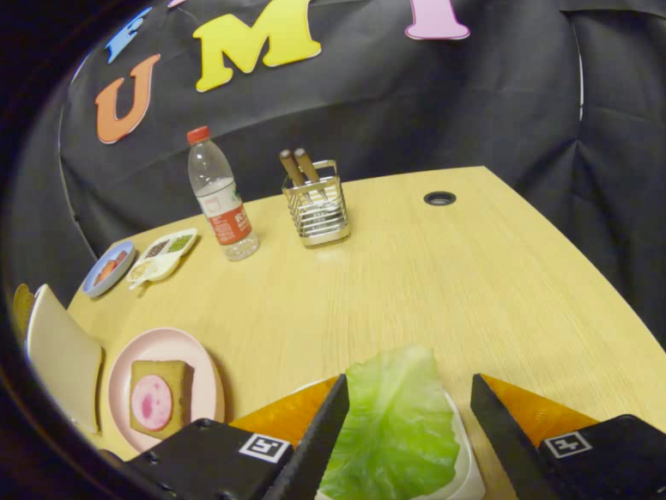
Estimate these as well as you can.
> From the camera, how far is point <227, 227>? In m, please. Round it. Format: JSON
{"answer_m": 0.40}
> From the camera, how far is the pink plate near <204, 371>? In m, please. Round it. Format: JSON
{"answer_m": 0.23}
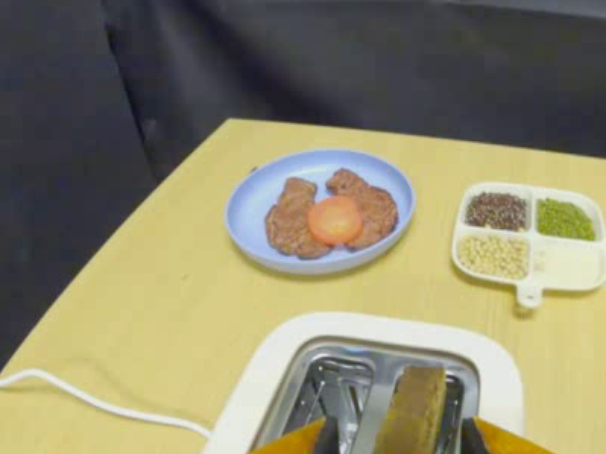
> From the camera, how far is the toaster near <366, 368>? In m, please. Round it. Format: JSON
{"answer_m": 0.20}
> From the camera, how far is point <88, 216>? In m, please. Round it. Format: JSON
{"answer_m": 0.87}
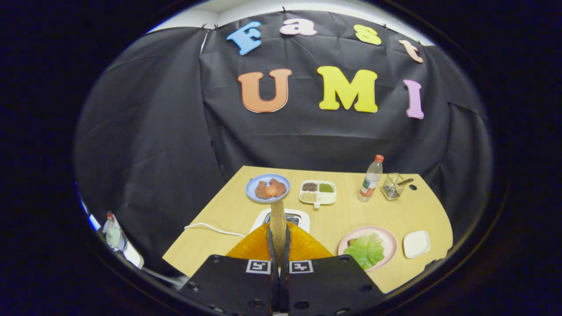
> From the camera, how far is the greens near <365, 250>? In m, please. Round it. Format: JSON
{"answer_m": 0.28}
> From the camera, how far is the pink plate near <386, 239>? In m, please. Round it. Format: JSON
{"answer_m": 0.31}
